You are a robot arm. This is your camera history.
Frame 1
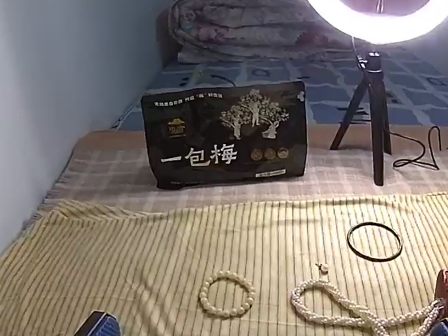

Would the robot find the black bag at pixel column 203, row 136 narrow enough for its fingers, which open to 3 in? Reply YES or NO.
NO

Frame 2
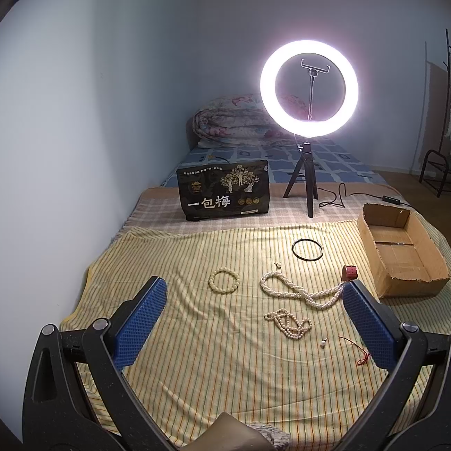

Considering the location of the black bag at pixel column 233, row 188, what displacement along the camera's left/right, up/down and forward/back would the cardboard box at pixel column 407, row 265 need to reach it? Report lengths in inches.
left by 16.0 in; up by 7.3 in; forward by 6.4 in

